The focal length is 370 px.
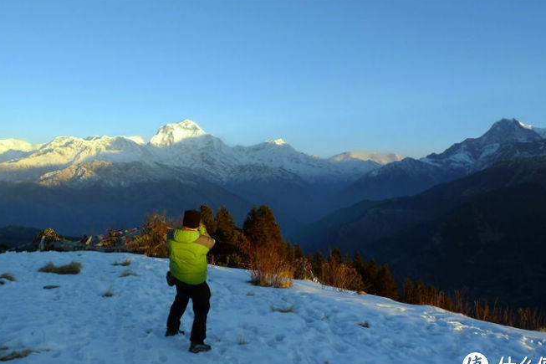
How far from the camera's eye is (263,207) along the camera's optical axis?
3898 cm

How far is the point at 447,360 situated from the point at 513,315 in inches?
271

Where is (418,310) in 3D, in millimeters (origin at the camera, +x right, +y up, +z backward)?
(3649, -3247, -9289)

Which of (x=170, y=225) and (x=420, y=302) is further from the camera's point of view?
(x=170, y=225)

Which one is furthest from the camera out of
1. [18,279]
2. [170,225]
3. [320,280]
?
[170,225]

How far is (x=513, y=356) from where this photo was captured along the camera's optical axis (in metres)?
6.43

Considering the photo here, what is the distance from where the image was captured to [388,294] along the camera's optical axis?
48.8m

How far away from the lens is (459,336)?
23.8ft

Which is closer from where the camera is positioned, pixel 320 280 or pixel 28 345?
pixel 28 345

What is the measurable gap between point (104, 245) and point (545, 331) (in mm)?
21097

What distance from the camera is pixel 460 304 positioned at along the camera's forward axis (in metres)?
11.4

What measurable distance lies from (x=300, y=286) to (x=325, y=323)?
367 cm

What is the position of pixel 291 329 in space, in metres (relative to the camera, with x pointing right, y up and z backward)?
(0.37, -3.00, -7.56)

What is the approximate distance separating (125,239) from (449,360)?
64.1 ft

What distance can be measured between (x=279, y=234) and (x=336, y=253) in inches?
679

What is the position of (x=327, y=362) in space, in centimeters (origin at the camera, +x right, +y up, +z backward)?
(88, -294, -605)

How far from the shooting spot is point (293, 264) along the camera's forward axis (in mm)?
17350

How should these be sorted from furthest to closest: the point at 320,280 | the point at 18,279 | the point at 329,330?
the point at 320,280 > the point at 18,279 > the point at 329,330

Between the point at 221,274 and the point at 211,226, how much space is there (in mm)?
22845

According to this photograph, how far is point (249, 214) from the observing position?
40627 millimetres

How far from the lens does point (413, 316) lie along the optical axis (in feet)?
28.0

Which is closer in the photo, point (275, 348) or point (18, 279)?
point (275, 348)

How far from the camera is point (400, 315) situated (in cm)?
857
